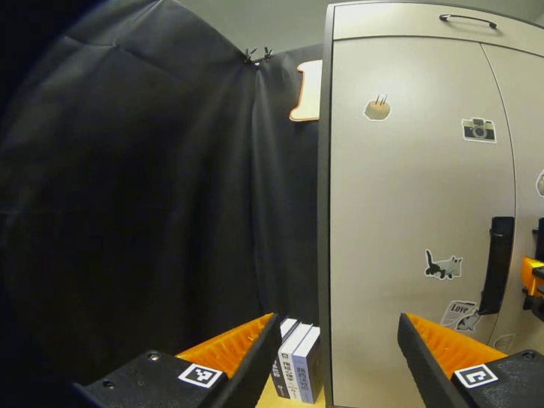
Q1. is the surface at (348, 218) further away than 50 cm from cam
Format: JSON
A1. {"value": false}

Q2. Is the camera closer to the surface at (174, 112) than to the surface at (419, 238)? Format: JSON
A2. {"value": false}

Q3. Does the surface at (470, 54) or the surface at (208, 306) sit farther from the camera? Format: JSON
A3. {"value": "surface at (208, 306)"}

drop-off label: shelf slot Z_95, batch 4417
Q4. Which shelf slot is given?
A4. Slot Z_95

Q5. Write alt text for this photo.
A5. Gripper fingers in front of a stickered pale cabinet and a black curtain.

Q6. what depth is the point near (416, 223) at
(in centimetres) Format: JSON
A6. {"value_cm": 25.5}

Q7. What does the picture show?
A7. A pale cabinet with stickers and dark handles stands beside a black curtain, with orange-padded gripper fingers at the bottom of the view.

